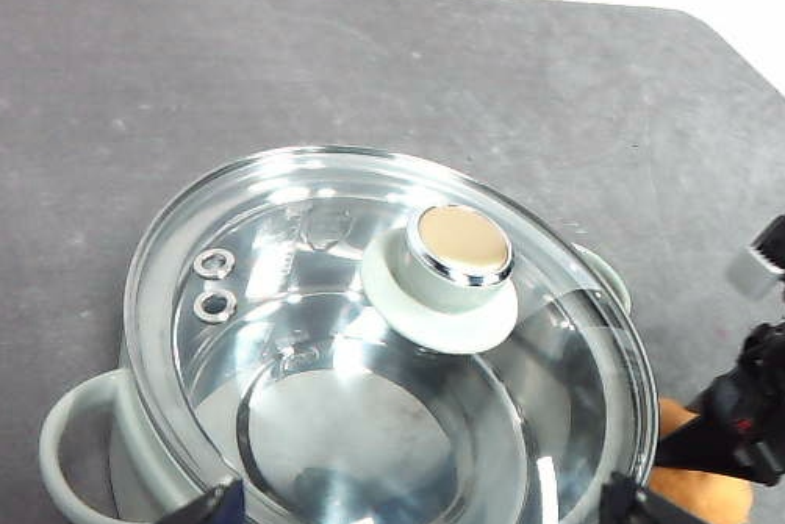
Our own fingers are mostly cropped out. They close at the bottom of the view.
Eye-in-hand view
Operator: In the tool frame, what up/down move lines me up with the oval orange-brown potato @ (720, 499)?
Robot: 15.4cm down
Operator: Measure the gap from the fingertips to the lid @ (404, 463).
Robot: ~27.6cm
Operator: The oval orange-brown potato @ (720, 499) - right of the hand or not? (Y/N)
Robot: Y
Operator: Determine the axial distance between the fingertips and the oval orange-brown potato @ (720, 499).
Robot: ~24.8cm
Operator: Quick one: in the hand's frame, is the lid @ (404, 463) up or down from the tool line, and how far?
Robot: 12.8cm down
